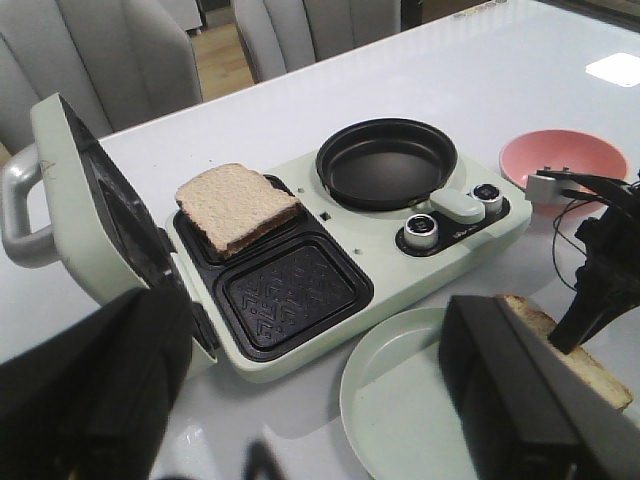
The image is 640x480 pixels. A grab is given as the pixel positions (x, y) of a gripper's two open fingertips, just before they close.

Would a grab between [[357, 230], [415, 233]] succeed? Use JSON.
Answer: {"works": false, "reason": "finger_hits_object"}

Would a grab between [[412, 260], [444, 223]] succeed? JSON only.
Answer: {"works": false, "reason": "blocked"}

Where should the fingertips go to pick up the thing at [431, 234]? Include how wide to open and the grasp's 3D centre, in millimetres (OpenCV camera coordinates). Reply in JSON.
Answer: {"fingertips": [[388, 234], [448, 237]], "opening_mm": 60, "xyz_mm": [99, 19, 498]}

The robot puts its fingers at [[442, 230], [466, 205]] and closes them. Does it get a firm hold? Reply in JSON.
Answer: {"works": true}

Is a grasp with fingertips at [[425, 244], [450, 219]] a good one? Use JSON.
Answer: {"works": false, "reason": "finger_hits_object"}

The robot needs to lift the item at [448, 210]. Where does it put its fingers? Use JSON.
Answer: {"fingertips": [[418, 203], [499, 228]]}

